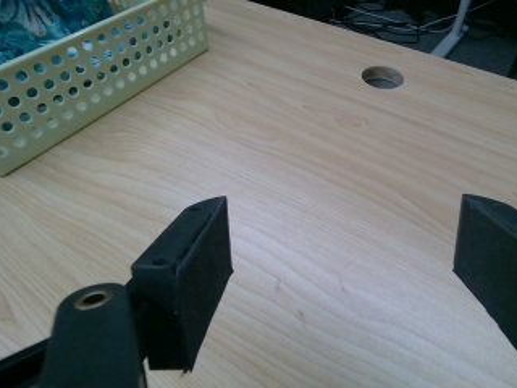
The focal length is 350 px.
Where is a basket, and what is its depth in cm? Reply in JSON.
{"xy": [39, 96], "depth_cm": 29.1}
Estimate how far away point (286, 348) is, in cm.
21.8
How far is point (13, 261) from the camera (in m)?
0.250
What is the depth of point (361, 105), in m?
0.380
